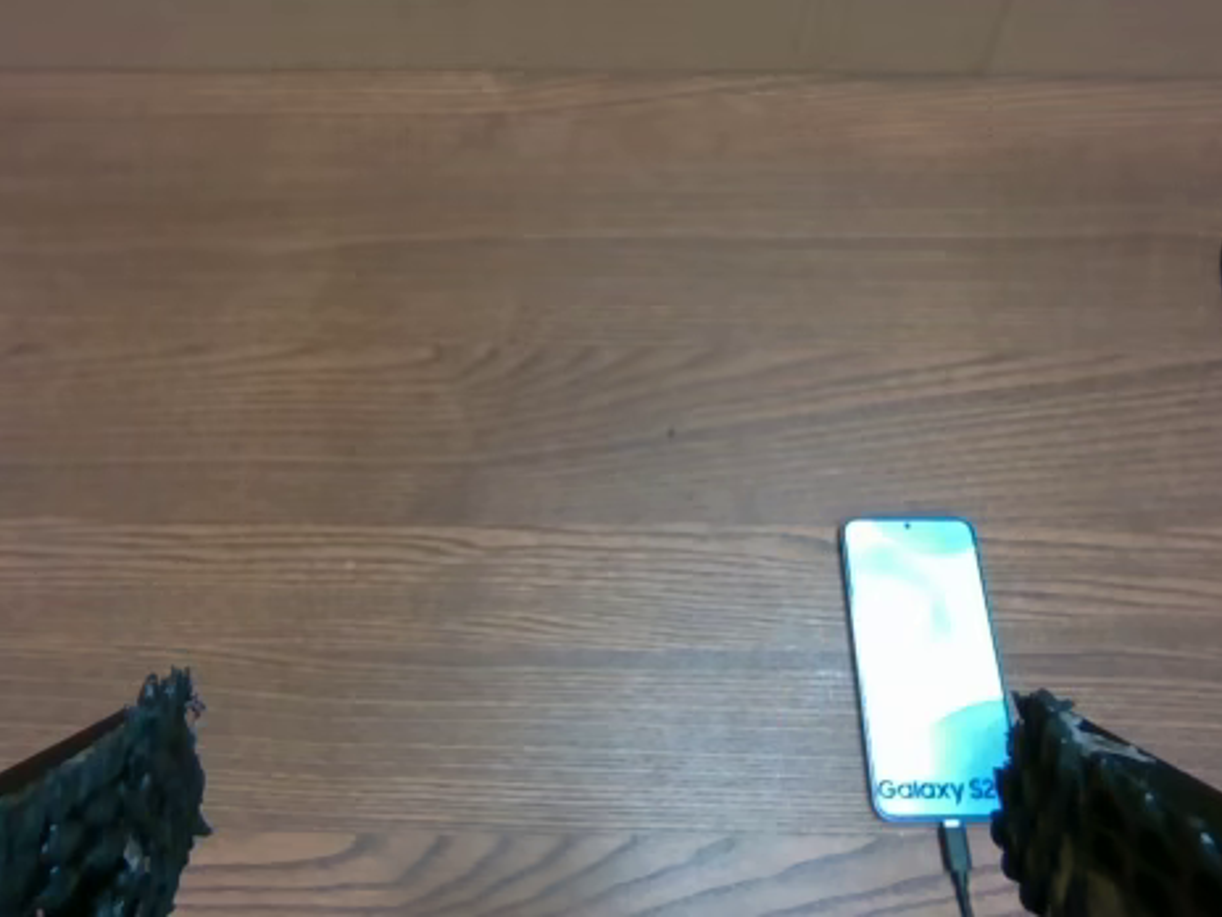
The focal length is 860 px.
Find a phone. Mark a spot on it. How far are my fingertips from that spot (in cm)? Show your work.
Where the fingertips would meet: at (602, 747), depth ≈ 9.5 cm
Phone: at (928, 665), depth ≈ 45.2 cm
Forward = object depth - fingertip depth = 45.2 - 9.5 = 35.7 cm
Right of the fingertips ≈ 16.9 cm
Down from the fingertips ≈ 8.3 cm
Distance = √(forward² + right² + down²) = √(35.7² + 16.9² + 8.3²) = 40.4 cm
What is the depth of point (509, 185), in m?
0.610
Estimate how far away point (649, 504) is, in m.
0.499
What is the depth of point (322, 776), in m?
0.432
